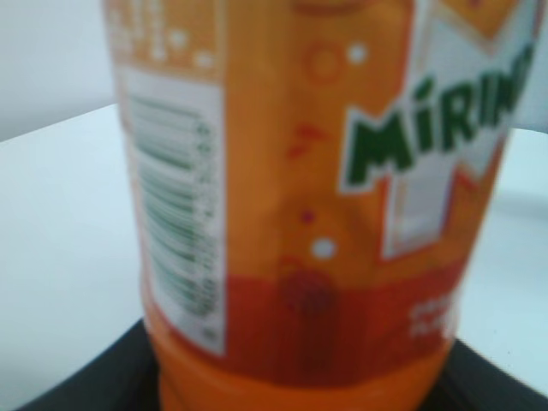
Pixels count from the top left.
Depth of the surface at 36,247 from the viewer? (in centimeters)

The distance between the lens and the surface at 36,247 is 26.1cm.

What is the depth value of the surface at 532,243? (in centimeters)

The surface at 532,243 sits 26.6cm from the camera.

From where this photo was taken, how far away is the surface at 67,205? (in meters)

In this image, the depth of the surface at 67,205 is roughly 0.304m.

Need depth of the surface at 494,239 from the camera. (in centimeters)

The distance from the camera to the surface at 494,239 is 26.1cm.

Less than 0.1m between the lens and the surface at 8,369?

No

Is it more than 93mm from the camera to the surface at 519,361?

Yes

